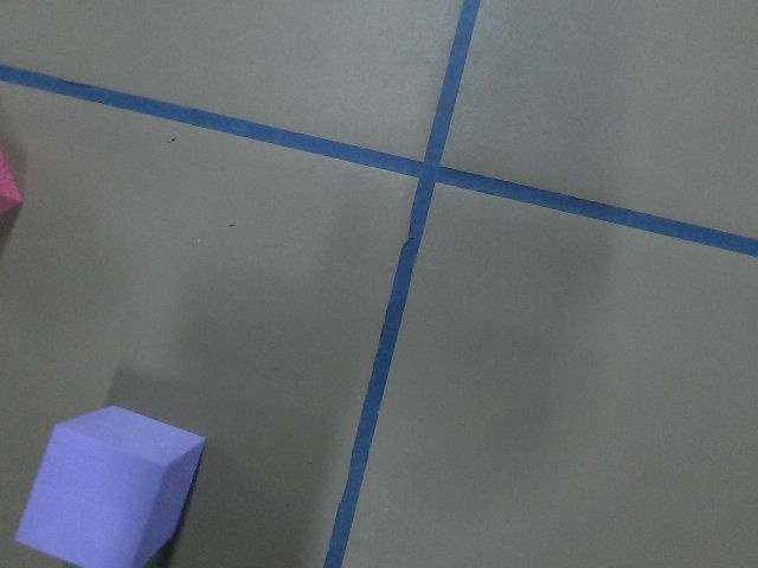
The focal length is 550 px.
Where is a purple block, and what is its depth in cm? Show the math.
Location: (116, 470)
Opposite edges: (40, 466), (179, 514)
Size in pixels = √((179 - 40)² + (514 - 466)²) = 147 px
Physical size ≈ 7.8 cm
Depth = focal length × physical size / size in pixels = 550 × 7.8 / 147 = 29.2 cm
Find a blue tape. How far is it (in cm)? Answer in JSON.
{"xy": [143, 105], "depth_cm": 33.8}
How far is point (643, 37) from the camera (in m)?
0.332
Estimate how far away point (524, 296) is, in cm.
32.5
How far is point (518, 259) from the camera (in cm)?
32.7
